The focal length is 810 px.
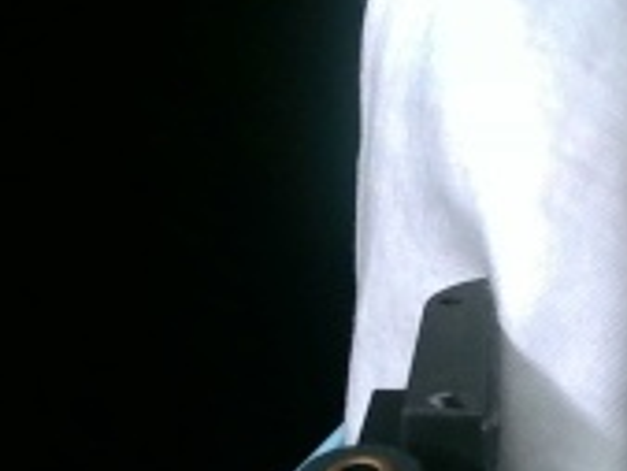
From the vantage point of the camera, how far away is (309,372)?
3.364 ft

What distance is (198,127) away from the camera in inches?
34.44

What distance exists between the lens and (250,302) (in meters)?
0.969

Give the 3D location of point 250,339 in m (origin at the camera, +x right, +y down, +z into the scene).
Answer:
(-0.071, 0.124, 0.988)

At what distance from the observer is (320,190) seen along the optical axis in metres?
0.933

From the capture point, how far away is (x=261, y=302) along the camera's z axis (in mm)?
972

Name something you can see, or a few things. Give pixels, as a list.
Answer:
- cloth [576, 213]

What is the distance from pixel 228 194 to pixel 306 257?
0.390ft

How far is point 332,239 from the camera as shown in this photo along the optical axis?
0.959m

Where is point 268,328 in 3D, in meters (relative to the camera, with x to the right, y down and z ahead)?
(-0.049, 0.111, 0.989)

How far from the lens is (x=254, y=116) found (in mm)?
883

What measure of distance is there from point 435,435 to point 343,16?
0.830 meters

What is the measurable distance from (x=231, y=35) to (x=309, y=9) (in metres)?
0.082

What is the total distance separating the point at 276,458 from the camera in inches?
41.99
